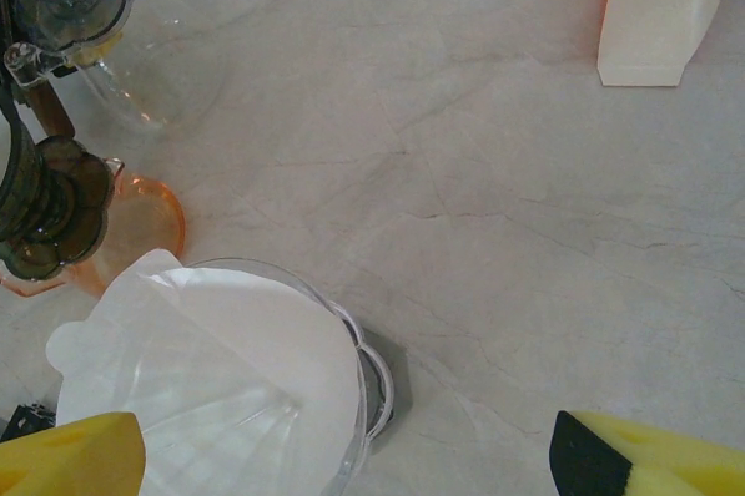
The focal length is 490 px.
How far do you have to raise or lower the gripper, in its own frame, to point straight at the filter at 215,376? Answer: 6.5 cm down
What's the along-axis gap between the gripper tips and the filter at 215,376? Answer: About 9.3 cm
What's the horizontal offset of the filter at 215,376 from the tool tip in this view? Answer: 5.4 cm left
